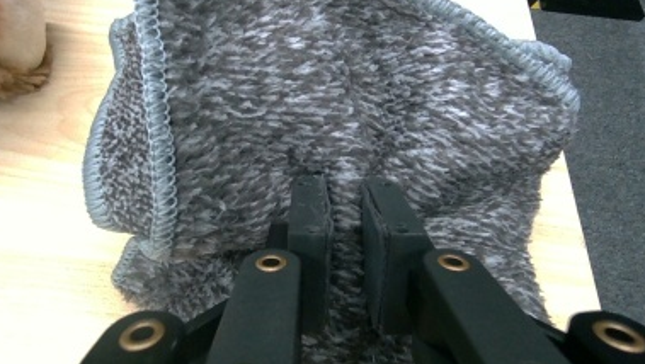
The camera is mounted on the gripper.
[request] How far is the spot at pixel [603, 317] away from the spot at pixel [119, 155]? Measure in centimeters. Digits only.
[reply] 10.4
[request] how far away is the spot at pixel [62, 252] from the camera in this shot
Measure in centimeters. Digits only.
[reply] 13.2
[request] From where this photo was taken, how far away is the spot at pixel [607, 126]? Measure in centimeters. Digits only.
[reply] 95.3
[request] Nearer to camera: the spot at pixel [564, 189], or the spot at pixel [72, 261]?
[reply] spot at pixel [72, 261]
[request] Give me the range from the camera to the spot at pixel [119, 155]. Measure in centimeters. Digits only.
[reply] 9.1
